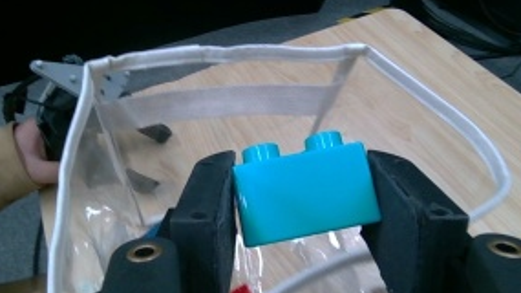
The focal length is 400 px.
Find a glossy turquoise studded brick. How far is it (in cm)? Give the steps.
Pixel: (304, 191)
Edges: (238, 199), (369, 172)
Size in the image = √((369 − 238)² + (199 − 172)²) = 134 px
Physical size ≈ 3.1 cm
Depth = focal length × physical size / size in the image = 400 × 3.1 / 134 = 9.3 cm
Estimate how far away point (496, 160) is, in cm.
23.4
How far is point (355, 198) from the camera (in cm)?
9.1
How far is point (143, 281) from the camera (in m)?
0.060
